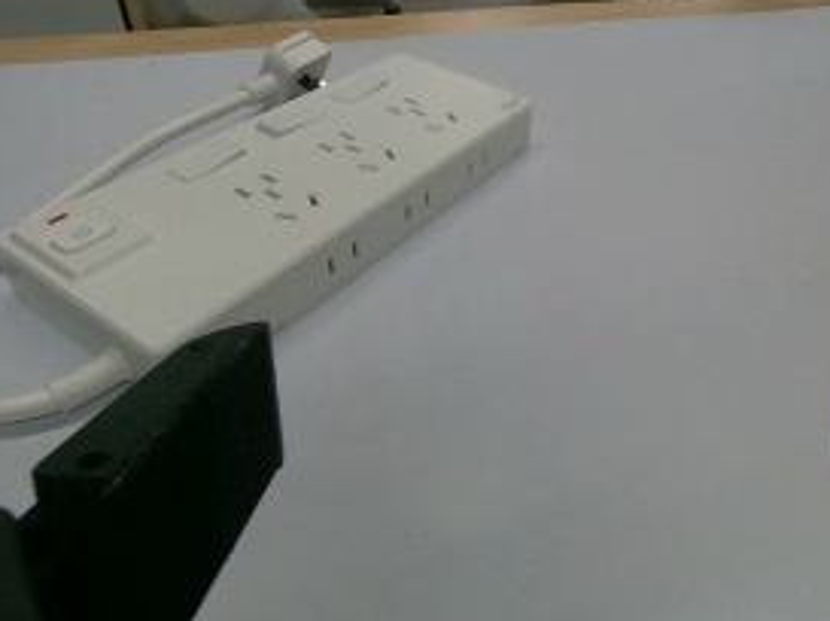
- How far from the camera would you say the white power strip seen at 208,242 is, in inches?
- About 8.9 in.
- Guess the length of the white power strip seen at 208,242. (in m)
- About 0.216 m.
